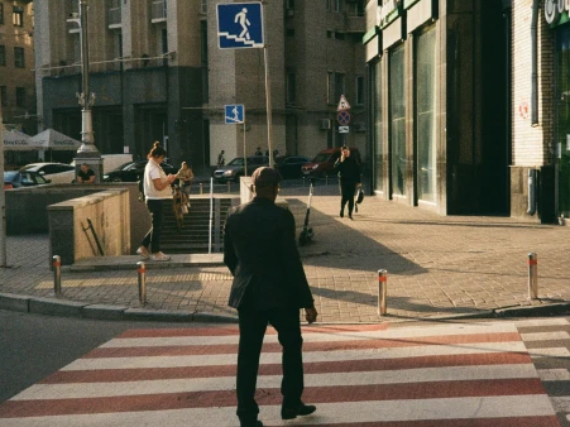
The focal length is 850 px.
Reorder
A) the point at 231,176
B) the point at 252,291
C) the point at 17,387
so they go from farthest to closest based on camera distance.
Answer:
the point at 231,176, the point at 17,387, the point at 252,291

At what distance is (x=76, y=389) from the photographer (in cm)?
676

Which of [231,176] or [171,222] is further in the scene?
[231,176]

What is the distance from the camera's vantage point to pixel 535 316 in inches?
368

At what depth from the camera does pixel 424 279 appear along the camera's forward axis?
1160 centimetres

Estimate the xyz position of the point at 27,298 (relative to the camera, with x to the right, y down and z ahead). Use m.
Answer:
(-3.29, 1.09, 10.86)

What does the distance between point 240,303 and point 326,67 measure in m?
54.0

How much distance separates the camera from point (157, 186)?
1334 centimetres

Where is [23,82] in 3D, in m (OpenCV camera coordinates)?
(-21.87, -10.94, 70.90)

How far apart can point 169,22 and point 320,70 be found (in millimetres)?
11402

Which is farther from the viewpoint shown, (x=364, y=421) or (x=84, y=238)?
(x=84, y=238)

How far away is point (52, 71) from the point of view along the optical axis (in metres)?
56.6

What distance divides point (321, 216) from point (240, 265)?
16620 mm

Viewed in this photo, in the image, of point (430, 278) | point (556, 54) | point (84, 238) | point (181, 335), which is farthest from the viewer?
point (556, 54)

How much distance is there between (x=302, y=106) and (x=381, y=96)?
2768 cm

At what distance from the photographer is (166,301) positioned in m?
10.6

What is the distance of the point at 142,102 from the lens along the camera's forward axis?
52.5 metres

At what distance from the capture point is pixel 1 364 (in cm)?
774

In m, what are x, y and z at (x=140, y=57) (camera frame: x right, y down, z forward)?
(-8.92, -9.66, 52.62)

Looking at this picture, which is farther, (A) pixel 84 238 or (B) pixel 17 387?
(A) pixel 84 238

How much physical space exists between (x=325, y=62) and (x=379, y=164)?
29.2 meters

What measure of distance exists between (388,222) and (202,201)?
4423 millimetres

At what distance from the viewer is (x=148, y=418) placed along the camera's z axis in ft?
19.3
